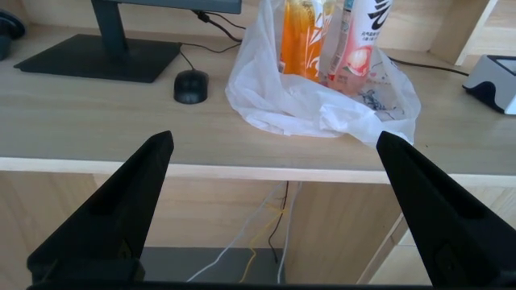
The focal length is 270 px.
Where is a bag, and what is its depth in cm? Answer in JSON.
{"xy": [287, 105], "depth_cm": 33.2}
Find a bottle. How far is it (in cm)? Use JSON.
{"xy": [309, 13], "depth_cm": 34.3}
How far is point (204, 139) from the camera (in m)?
0.33
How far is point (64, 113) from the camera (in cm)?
35.1
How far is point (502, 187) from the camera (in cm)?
32.2
